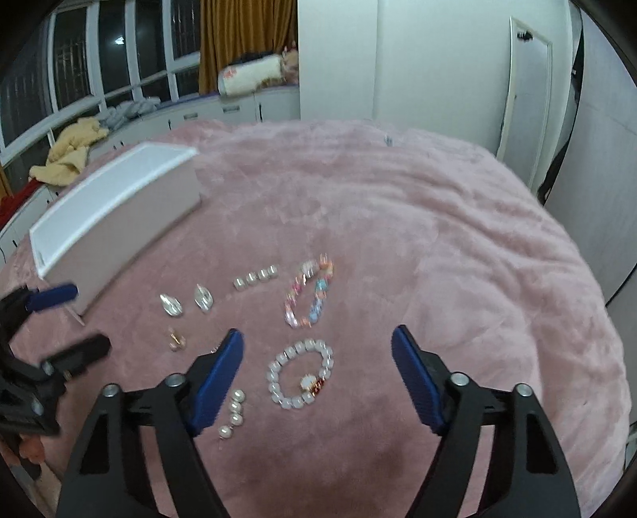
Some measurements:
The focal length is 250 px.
The distance from the camera to the spot at (x=244, y=229) minus the distance to the spot at (x=204, y=347) comes out to 11.1 cm.
The spot at (x=498, y=117) lies at a distance from the spot at (x=173, y=238) of about 167.2 cm.
In this image, the depth of the spot at (x=498, y=117) is roughly 96.1 cm.
The spot at (x=249, y=104) sits 135.9 cm from the camera.
Taking the spot at (x=484, y=276) as the reference, the spot at (x=257, y=71) is farther away by 90.9 cm.
In camera coordinates, the spot at (x=173, y=238) has a depth of 32.1 cm.
